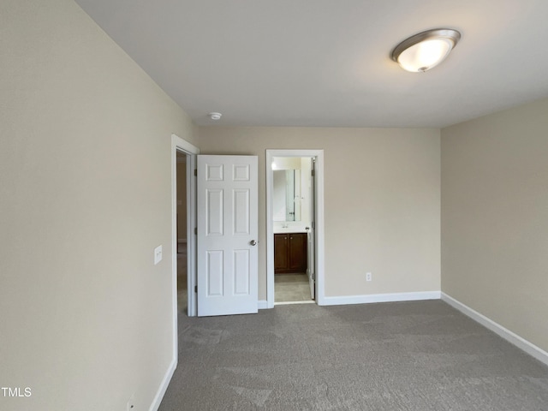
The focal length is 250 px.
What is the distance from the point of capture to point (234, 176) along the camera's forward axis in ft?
10.2

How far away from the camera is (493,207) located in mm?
2723

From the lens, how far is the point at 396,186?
346 cm

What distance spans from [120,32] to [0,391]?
1.45 meters

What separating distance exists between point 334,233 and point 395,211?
0.89 metres

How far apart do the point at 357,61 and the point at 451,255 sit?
9.83 feet

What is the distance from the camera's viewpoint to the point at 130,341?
1.48 metres

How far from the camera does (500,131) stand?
2.64 m

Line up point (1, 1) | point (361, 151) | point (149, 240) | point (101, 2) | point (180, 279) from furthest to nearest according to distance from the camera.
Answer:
point (180, 279) > point (361, 151) > point (149, 240) > point (101, 2) > point (1, 1)

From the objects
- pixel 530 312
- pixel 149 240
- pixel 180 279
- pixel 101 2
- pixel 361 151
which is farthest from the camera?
pixel 180 279

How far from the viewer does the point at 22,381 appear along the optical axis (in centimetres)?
77

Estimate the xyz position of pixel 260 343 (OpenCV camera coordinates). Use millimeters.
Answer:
(-134, 1393, 2566)

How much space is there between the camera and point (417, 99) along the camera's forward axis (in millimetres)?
2258

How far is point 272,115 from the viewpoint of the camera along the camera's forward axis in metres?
2.72

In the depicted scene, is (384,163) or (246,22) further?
(384,163)

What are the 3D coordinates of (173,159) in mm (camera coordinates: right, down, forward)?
(-885, -403, 2240)

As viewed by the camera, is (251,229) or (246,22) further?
(251,229)

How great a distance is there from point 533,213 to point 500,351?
4.36 feet

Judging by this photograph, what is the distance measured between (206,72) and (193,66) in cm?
10

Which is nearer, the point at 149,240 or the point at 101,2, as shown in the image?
the point at 101,2

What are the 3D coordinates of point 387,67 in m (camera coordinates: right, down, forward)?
(0.72, -0.88, 1.62)

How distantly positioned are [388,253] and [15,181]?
12.0 feet

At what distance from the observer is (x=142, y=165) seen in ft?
5.38
